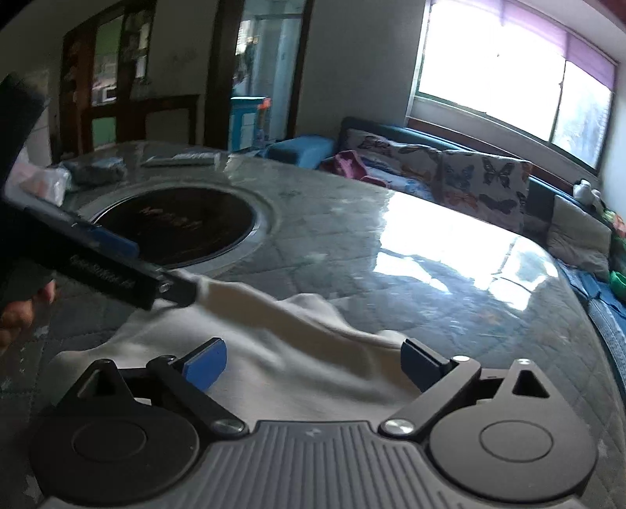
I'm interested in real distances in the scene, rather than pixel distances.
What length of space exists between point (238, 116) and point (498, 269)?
125.85 inches

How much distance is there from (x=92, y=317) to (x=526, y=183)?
2.05 m

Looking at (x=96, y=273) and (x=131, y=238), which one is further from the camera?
(x=131, y=238)

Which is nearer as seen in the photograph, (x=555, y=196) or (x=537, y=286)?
(x=537, y=286)

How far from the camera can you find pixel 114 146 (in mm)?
689

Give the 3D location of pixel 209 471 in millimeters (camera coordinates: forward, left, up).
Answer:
(39, 18, -34)

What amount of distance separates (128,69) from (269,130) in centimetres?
223.4

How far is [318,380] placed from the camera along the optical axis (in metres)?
0.17

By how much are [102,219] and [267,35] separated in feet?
13.97

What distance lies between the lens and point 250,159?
0.61 meters

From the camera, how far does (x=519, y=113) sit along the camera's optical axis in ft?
6.09

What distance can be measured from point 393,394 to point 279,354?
0.254 feet

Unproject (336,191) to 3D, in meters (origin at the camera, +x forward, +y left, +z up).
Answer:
(0.502, -0.040, 0.142)

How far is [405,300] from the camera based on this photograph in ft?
0.88

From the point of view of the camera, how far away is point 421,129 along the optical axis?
189.8 centimetres

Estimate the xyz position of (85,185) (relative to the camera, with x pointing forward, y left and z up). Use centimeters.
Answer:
(40.4, 42.9, 16.2)

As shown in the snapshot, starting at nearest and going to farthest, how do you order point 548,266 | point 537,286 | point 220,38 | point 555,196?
point 537,286
point 548,266
point 555,196
point 220,38

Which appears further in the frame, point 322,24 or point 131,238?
point 322,24

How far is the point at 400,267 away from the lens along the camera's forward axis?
0.32 metres

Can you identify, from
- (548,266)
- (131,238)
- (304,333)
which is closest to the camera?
(304,333)

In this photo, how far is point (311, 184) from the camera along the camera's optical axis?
0.52 meters

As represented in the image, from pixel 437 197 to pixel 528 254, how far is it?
1.32 m

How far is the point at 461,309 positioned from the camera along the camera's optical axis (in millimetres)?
272
